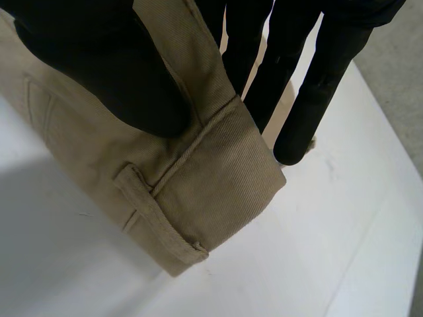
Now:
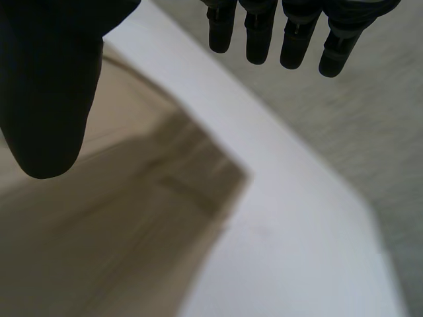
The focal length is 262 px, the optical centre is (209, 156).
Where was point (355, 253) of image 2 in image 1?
[396, 216]
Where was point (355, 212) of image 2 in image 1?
[412, 192]
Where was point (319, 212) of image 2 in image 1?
[377, 176]
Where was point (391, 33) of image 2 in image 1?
out of view
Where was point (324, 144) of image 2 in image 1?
[407, 127]
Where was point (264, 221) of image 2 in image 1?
[332, 161]
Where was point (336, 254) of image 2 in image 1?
[378, 208]
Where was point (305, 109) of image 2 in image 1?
[400, 89]
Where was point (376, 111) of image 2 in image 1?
out of view
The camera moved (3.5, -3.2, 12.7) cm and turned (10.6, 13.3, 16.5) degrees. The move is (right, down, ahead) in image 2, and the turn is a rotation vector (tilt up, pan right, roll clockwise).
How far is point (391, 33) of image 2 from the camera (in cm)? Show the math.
Match in image 1: out of view, so can't triangulate
Estimated depth ~ 48.4 cm
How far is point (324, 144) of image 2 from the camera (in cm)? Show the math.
Match in image 1: (407, 127)
Lens distortion: small
With the camera's turn undone = (407, 127) rotated by (-10.6, -13.3, -16.5) degrees = (315, 136)
Disparity in x = 315 - 324 = -9 px, too small to triangulate
Estimated depth ~ 60.6 cm
